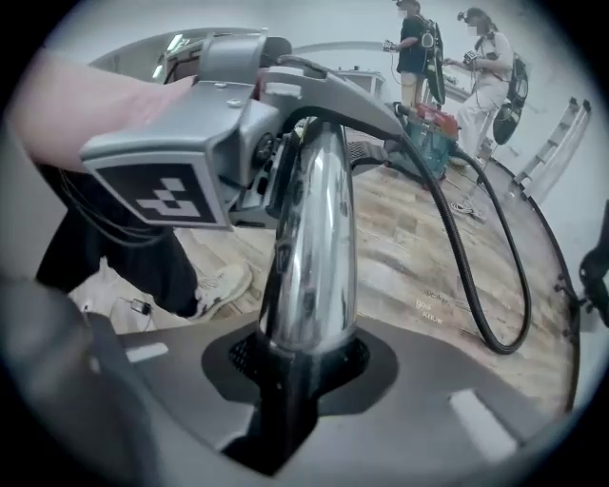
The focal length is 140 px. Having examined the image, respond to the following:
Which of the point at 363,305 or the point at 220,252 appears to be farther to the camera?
the point at 220,252

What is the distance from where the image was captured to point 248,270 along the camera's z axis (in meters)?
0.478

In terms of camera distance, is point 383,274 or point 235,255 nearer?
point 383,274

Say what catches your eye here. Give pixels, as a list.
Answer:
- tube [309,229]
- hose [461,259]

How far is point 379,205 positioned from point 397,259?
0.277m

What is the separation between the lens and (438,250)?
461 millimetres

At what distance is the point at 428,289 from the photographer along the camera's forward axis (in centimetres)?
38.5

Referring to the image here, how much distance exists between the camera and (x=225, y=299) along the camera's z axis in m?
0.420

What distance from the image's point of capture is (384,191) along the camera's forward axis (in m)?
0.683

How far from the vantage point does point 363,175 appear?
2.542 feet

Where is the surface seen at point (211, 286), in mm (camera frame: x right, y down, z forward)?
(-328, 172, 445)

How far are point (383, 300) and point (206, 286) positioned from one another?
23.65 inches

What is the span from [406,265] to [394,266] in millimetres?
50

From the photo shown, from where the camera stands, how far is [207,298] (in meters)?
0.419

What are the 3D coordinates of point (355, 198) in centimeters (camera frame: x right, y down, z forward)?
(24.5, -19.2, 66.2)

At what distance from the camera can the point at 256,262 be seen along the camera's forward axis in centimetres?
49.4

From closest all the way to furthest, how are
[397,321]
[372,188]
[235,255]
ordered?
[397,321], [235,255], [372,188]

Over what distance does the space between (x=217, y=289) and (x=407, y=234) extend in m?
0.753
